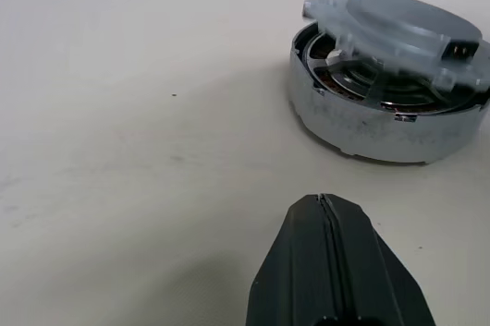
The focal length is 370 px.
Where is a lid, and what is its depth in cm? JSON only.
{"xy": [409, 31], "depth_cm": 13.5}
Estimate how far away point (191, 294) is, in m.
0.111
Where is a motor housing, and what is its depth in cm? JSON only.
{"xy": [385, 124], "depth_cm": 14.3}
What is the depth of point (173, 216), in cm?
13.0
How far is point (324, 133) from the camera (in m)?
0.158
